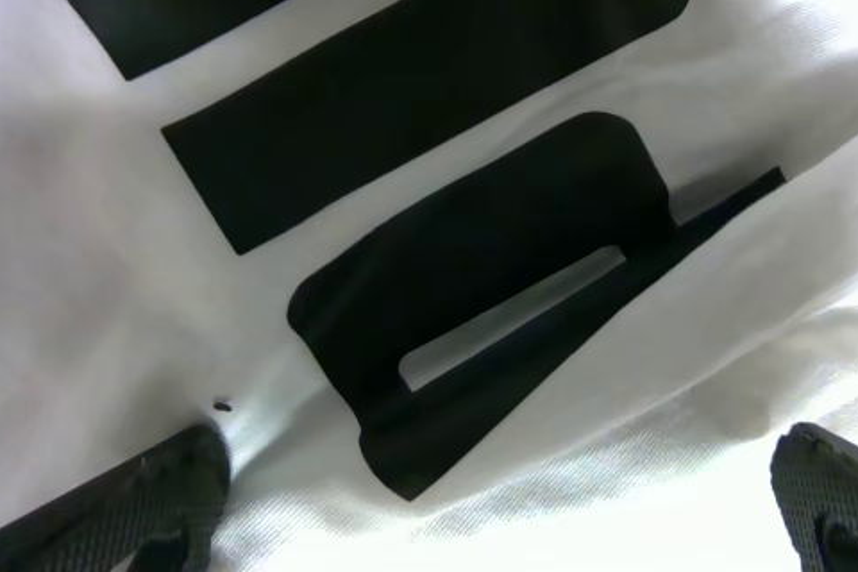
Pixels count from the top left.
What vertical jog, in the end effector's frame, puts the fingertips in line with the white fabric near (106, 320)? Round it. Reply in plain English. I'd say 1 in up.
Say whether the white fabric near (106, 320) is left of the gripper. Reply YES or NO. YES
